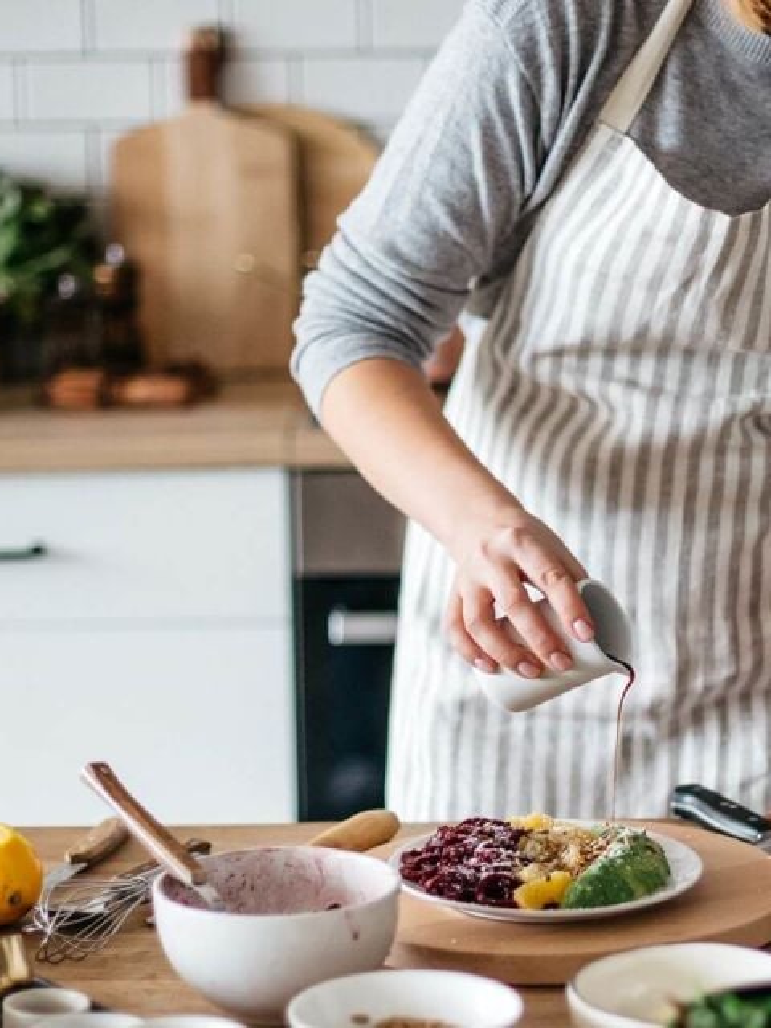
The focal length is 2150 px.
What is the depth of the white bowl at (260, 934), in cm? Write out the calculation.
Edge pixels: (155, 934), (396, 934)
Actual size across the line of sight ~ 12.3 cm
Apparent size = 396 - 155 = 241 px
Distance = focal length * actual size / apparent size = 2150 * 12.3 / 241 = 109.7 cm
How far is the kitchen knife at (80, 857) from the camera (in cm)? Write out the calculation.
Edge pixels: (42, 885), (126, 831)
Actual size across the line of sight ~ 6.6 cm
Apparent size = sqrt((126 - 42)**2 + (885 - 831)**2) = 100 px
Distance = focal length * actual size / apparent size = 2150 * 6.6 / 100 = 141.9 cm
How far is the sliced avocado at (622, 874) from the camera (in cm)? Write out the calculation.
Edge pixels: (571, 880), (671, 879)
Actual size across the line of sight ~ 5.8 cm
Apparent size = sqrt((671 - 571)**2 + (880 - 879)**2) = 100 px
Distance = focal length * actual size / apparent size = 2150 * 5.8 / 100 = 124.7 cm
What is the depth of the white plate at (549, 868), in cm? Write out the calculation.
Edge pixels: (395, 868), (702, 868)
Actual size across the line of sight ~ 17.9 cm
Apparent size = 702 - 395 = 307 px
Distance = focal length * actual size / apparent size = 2150 * 17.9 / 307 = 125.4 cm
